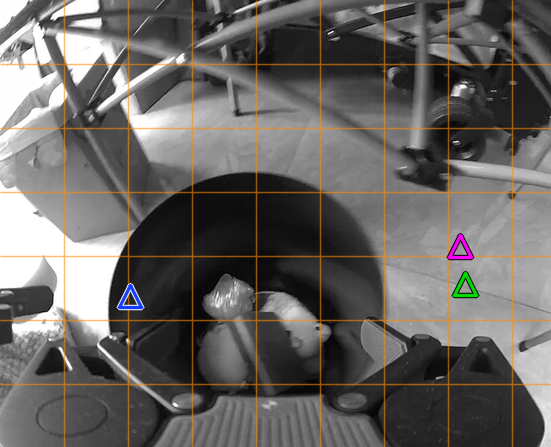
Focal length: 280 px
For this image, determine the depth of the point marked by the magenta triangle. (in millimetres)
About 515 mm
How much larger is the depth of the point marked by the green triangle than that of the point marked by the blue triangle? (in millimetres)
About 247 mm
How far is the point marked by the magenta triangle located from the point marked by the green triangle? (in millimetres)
About 90 mm
